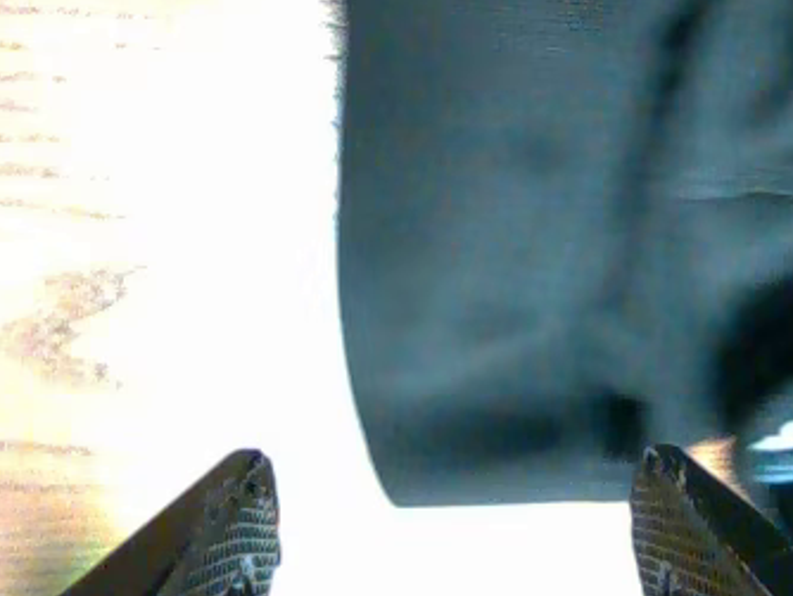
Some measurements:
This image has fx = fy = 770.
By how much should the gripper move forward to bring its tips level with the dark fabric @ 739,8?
10.7 cm
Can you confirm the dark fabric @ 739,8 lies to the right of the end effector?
Yep
